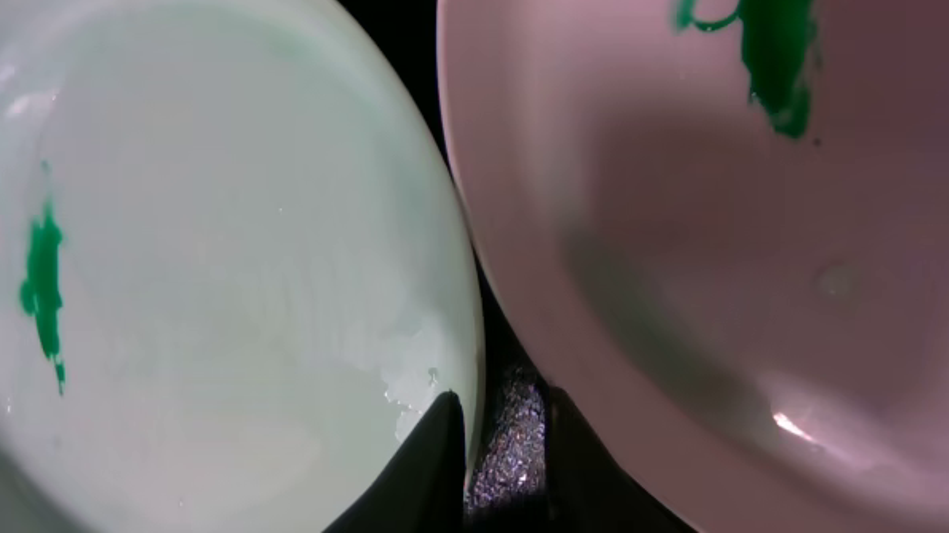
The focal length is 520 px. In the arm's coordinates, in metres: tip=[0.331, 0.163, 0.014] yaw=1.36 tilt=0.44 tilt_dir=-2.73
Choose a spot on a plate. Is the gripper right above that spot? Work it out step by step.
Plate: at (726, 136)
Spot straight below the gripper: (517, 395)
Offset right in the picture ≈ 0.039 m
Offset up in the picture ≈ 0.054 m
Picture right, in the arm's axes = (cos(yaw), sin(yaw)) = (cos(1.36), sin(1.36)) = (0.209, 0.978)
Picture up, in the arm's axes = (-sin(yaw), cos(yaw)) = (-0.978, 0.209)
Move = offset right × picture right + offset up × picture up = 0.039 × (0.209, 0.978) + 0.054 × (-0.978, 0.209) = (-0.045, 0.049) m
New position = tip + move = (0.331, 0.163) + (-0.045, 0.049) = (0.286, 0.212) m
Distance to move = √((-0.045)² + 0.049²) = 0.067 m
Lined up (within 0.02 m)? 0.067 ≥ 0.02, so no
